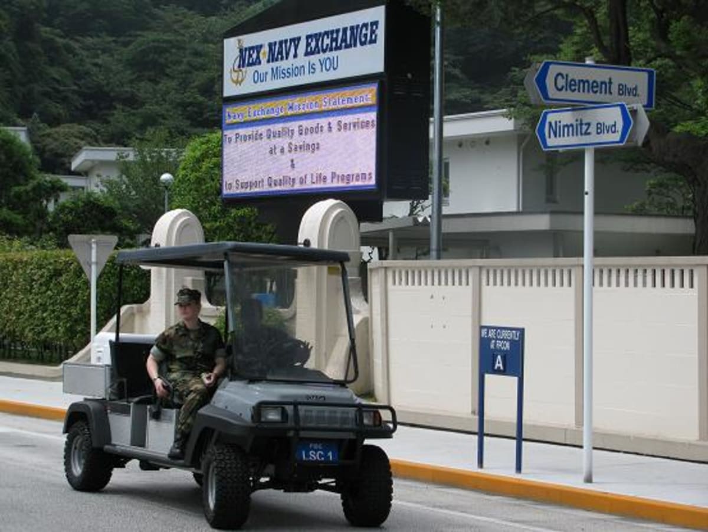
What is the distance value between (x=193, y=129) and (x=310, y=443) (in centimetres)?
6342

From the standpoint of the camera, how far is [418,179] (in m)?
21.7

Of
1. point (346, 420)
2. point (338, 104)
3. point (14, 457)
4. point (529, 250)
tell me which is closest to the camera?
point (346, 420)

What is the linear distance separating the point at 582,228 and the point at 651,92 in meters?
20.6

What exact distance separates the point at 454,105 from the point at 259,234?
26003 mm

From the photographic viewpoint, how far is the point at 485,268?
1695cm

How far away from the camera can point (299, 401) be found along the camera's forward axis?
31.2ft

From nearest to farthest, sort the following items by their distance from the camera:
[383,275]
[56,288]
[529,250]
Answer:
1. [383,275]
2. [56,288]
3. [529,250]

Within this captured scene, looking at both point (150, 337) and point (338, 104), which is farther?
point (338, 104)

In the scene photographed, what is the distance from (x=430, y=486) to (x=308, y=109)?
1111 cm

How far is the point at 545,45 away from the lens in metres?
58.8

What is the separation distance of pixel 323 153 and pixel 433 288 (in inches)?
213

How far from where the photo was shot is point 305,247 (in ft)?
35.1

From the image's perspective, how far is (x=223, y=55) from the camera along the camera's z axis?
24.9m

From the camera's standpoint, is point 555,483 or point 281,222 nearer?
point 555,483

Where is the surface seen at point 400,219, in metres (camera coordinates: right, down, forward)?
(1.22, -1.22, 32.03)

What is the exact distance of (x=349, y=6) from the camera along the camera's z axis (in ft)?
71.7

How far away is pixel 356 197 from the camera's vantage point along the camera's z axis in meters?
21.7

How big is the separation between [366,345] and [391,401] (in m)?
1.26

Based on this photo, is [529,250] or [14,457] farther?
[529,250]

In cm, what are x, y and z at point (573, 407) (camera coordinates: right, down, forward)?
(277, 178, 1551)

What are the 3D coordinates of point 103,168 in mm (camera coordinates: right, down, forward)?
(-12619, -4905, 61906)

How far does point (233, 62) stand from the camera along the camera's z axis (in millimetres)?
24625
